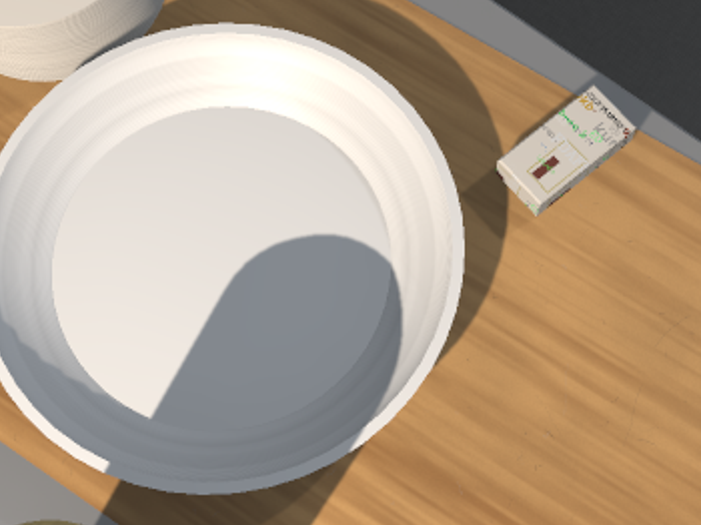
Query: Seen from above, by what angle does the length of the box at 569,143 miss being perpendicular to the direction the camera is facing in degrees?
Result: 40
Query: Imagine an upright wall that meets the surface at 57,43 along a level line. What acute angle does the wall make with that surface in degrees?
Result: 0
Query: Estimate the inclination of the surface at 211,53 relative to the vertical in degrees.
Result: 47
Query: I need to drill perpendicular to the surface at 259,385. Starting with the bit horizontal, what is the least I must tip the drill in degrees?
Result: 90
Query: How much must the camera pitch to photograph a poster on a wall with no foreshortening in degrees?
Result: 71
